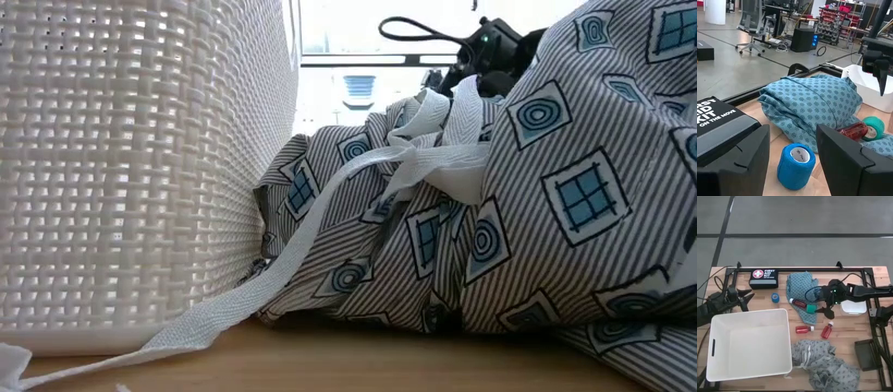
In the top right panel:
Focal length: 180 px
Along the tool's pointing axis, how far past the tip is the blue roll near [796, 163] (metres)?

0.10

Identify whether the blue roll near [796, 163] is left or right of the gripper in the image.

right

